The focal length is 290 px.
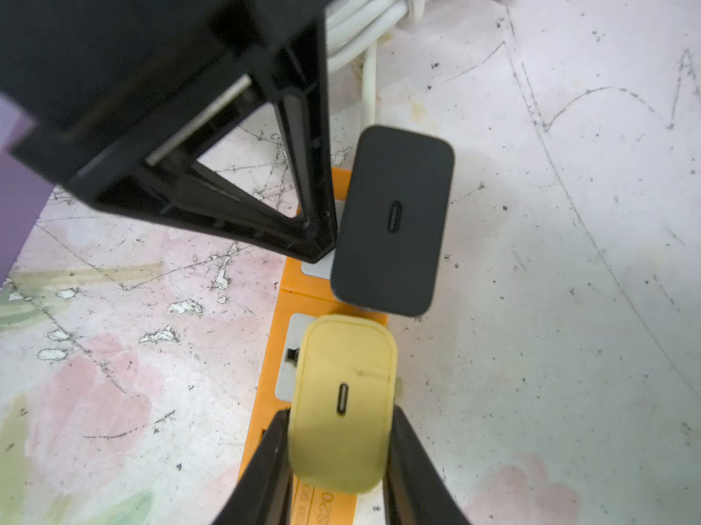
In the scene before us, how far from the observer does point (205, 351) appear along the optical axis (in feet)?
0.50

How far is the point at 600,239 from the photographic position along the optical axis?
16.9cm

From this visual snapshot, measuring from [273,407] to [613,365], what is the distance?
0.17m

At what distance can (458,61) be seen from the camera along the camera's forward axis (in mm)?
176

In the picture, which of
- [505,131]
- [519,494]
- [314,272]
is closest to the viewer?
[314,272]

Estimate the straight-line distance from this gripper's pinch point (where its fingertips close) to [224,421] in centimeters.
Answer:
8.4

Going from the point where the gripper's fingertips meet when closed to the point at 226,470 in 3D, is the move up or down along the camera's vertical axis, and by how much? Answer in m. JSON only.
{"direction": "down", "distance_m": 0.049}

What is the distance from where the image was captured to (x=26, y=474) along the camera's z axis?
14.0 centimetres

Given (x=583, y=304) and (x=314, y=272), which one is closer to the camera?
(x=314, y=272)

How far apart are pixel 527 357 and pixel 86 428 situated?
0.755 feet

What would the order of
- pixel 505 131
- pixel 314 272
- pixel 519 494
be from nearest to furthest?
1. pixel 314 272
2. pixel 519 494
3. pixel 505 131

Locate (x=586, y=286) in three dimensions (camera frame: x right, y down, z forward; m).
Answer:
(0.126, 0.012, 0.166)

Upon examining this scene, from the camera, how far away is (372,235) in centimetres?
8.1

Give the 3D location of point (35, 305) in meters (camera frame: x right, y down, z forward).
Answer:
(-0.171, 0.022, 0.149)

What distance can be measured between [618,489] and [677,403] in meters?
0.05

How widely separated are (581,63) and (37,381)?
1.129ft

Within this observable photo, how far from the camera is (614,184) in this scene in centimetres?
17.3

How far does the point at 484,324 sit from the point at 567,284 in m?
0.05

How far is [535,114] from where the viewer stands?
0.17 metres

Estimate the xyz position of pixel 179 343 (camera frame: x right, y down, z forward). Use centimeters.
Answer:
(-9.1, 4.0, 15.1)

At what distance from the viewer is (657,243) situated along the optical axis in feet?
0.56

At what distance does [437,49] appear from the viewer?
176mm

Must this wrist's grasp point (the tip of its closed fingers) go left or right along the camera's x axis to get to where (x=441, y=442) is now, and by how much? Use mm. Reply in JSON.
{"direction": "right", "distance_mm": 51}

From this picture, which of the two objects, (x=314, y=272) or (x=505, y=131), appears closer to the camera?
(x=314, y=272)

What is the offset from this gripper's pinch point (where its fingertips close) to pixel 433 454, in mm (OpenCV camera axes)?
(46, 41, 57)

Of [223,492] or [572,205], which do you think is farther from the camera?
[572,205]

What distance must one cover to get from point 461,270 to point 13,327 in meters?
0.24
